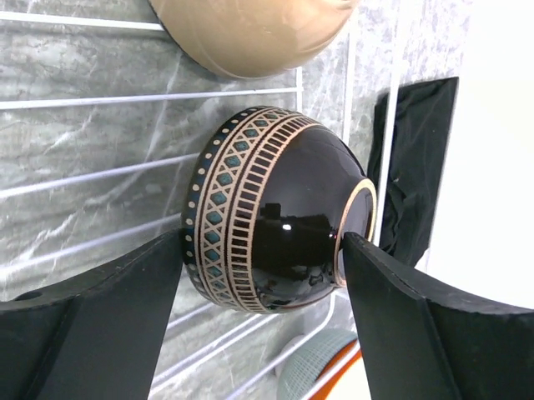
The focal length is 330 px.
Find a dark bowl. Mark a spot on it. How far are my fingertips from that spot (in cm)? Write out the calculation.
Where the fingertips would meet: at (261, 239), depth: about 14.9 cm
Dark bowl: at (267, 200), depth: about 12.5 cm
Forward = object depth - fingertip depth = 12.5 - 14.9 = -2.4 cm
Right of the fingertips: about 0.3 cm
Down from the fingertips: about -1.8 cm
Distance = sqrt(forward^2 + right^2 + down^2) = sqrt((-2.4)^2 + 0.3^2 + (-1.8)^2) = 3.0 cm
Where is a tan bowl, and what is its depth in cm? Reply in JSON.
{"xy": [250, 33], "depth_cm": 13.4}
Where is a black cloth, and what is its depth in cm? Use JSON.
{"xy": [413, 167], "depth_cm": 32.6}
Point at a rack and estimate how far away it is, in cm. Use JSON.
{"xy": [83, 100], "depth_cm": 14.9}
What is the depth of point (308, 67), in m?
0.236
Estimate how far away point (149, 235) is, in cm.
18.9
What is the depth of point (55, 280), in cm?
16.1
